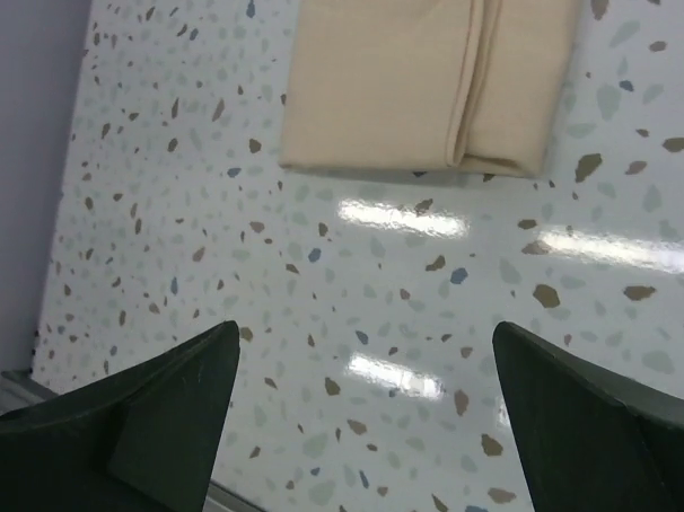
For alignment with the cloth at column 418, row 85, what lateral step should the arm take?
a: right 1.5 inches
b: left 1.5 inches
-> a
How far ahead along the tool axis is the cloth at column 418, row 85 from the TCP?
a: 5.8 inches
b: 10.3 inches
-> b
